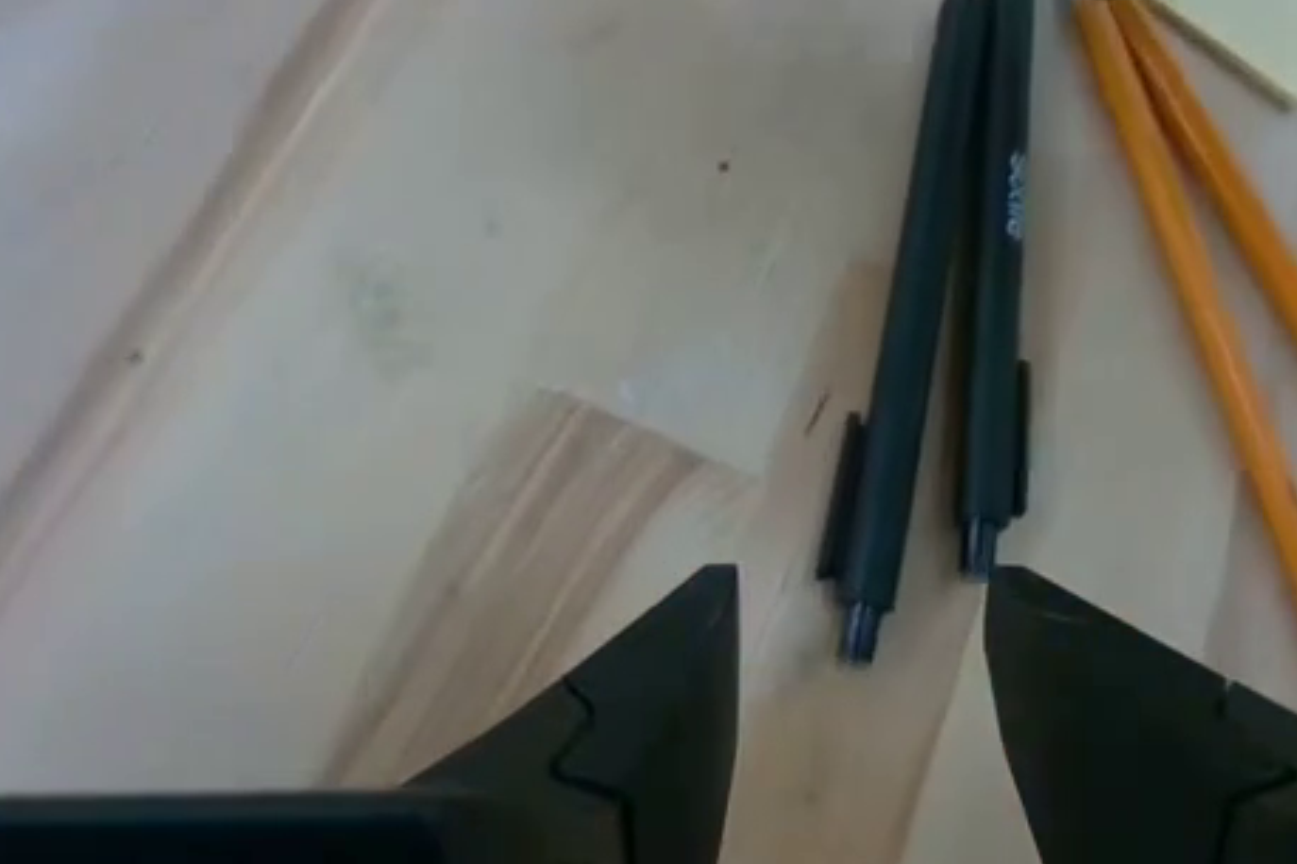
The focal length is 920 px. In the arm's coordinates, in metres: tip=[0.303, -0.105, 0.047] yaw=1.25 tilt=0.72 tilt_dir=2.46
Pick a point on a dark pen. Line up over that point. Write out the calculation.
Dark pen: at (879, 454)
Where the gripper would land: (769, 643)
Error right in the image ≈ 0.017 m
Error up in the image ≈ 0.031 m
Image right, in the arm's axes = (cos(yaw), sin(yaw)) = (cos(1.25), sin(1.25)) = (0.315, 0.949)
Image up, in the arm's axes = (-sin(yaw), cos(yaw)) = (-0.949, 0.315)
Move = error right × image right + error up × image up = 0.017 × (0.315, 0.949) + 0.031 × (-0.949, 0.315) = (-0.024, 0.026) m
Target = tip + move = (0.303, -0.105) + (-0.024, 0.026) = (0.279, -0.079) m
Length of the move = √((-0.024)² + 0.026²) = 0.035 m
Lined up before moving (within 0.02 m)? 0.035 ≥ 0.02, so no
